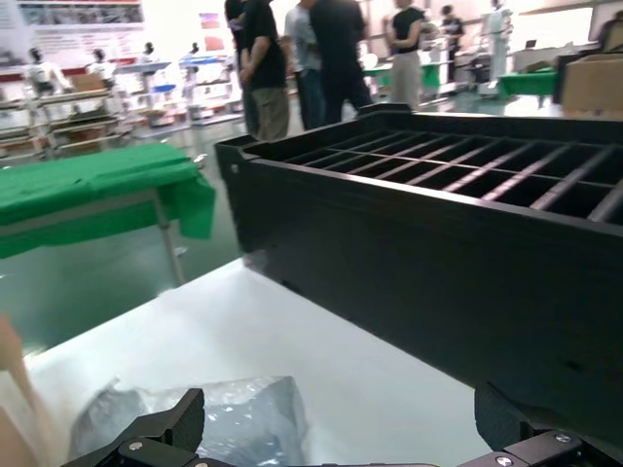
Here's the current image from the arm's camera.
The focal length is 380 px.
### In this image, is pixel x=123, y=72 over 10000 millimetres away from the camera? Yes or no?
No

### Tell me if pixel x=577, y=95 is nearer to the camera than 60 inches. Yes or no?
Yes

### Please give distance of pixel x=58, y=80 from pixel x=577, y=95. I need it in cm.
roughly 677.7 centimetres

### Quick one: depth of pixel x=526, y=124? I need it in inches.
Around 18.6 inches.

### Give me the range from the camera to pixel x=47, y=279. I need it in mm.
Approximately 2104 millimetres.

